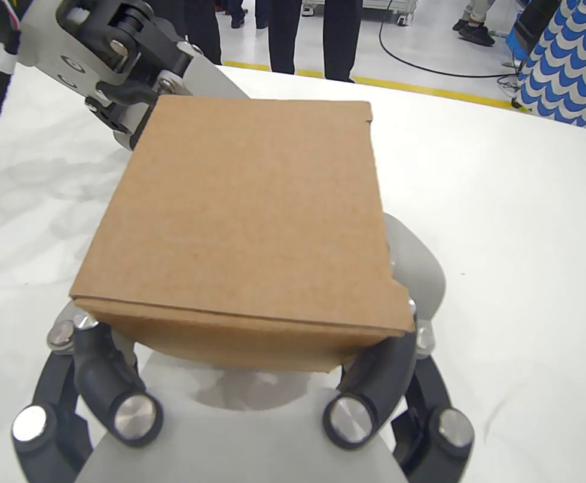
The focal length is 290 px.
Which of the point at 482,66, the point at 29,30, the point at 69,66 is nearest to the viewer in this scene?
the point at 29,30

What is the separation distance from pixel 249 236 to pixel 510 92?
218.8 centimetres

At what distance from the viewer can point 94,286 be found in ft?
0.22

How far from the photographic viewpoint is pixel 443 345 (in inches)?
6.60

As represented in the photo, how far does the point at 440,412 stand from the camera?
7.9cm

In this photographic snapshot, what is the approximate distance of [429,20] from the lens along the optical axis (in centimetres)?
247.6

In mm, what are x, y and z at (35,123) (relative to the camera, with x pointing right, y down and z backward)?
(-265, -121, -249)

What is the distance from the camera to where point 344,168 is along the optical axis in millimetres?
94

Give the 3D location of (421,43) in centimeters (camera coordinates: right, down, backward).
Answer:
(95.7, -146.1, -206.8)

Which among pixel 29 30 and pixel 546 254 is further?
pixel 546 254

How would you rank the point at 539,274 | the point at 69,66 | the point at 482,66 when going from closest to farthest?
the point at 69,66 < the point at 539,274 < the point at 482,66

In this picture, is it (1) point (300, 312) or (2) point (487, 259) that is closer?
(1) point (300, 312)

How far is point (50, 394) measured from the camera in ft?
0.22

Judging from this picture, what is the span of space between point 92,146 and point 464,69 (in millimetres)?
2287

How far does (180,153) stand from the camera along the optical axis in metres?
0.09

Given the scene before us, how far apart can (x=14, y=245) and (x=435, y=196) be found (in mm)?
312

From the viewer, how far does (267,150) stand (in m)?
0.10

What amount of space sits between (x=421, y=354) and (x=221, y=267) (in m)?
0.06

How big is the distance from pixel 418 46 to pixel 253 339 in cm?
258.6

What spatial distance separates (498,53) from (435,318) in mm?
2729

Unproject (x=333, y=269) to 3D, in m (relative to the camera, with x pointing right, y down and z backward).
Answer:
(0.010, 0.007, -0.076)

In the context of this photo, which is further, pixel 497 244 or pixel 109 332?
pixel 497 244

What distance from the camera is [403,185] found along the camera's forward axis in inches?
9.22
